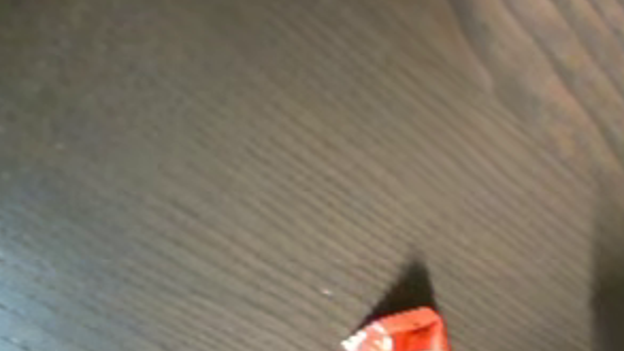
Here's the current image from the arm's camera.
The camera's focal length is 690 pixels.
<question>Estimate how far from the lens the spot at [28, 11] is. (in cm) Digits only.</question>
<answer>16.5</answer>
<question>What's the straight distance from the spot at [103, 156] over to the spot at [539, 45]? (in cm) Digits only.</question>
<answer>14.9</answer>
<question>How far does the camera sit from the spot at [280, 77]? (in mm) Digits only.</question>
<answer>199</answer>
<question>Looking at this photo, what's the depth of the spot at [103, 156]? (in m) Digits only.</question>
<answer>0.181</answer>
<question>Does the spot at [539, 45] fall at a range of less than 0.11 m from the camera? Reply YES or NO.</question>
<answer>NO</answer>
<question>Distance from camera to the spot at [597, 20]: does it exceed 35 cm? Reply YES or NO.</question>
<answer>NO</answer>
